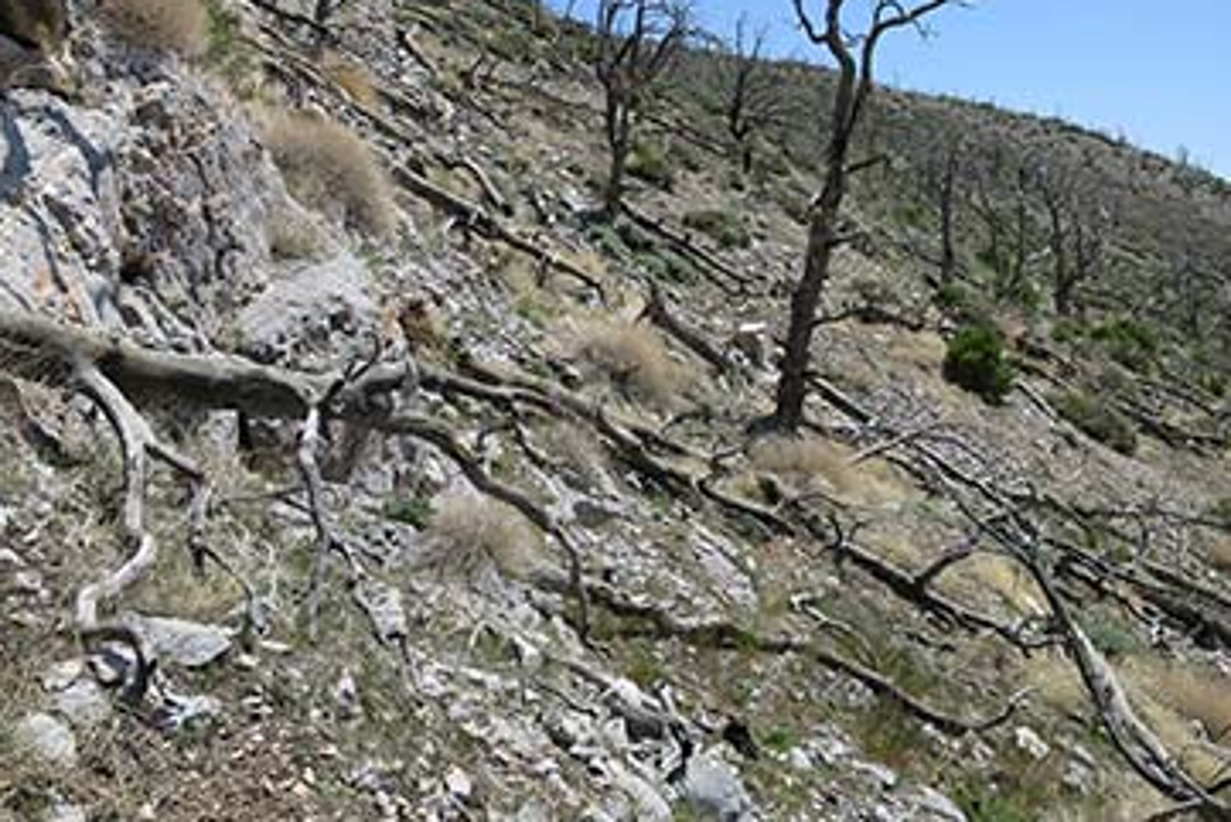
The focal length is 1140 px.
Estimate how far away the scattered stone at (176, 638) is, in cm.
390.4
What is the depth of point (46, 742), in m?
3.188
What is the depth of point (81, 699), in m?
3.400
